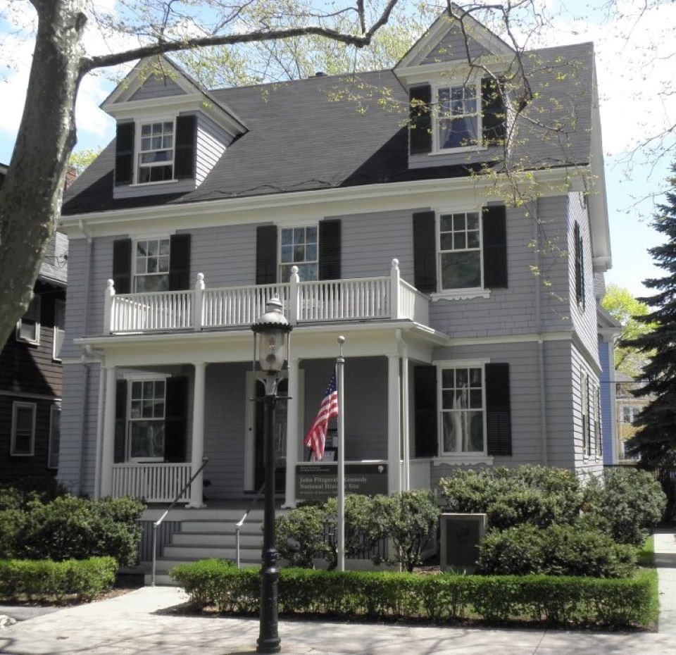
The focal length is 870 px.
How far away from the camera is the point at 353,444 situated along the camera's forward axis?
17.4 m

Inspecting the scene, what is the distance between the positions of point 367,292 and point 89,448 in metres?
7.48

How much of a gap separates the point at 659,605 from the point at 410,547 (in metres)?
3.64

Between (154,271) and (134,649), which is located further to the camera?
(154,271)

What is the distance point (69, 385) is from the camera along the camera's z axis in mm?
19438

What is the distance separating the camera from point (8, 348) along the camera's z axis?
2383 centimetres

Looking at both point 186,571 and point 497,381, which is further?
point 497,381

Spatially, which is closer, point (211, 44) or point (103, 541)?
point (211, 44)

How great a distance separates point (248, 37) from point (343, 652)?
7.53 metres

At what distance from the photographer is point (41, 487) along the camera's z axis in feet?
53.3

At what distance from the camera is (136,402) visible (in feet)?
62.2

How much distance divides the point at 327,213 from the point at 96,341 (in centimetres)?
533

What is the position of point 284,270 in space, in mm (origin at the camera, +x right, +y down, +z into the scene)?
(-1114, -1188, 18328)

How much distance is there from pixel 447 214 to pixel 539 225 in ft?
6.06

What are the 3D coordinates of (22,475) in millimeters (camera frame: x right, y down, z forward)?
(-8774, 4098, 24297)

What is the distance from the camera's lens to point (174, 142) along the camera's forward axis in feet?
64.2

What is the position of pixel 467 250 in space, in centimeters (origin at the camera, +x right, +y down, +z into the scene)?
(257, -152, 1730)

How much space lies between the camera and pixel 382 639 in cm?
985

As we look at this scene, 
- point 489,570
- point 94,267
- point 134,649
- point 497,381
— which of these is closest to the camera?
point 134,649

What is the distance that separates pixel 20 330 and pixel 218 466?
897cm

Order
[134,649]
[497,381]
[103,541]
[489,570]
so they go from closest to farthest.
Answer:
[134,649], [489,570], [103,541], [497,381]

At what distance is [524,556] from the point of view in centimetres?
1104

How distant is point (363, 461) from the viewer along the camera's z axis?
15.0 metres
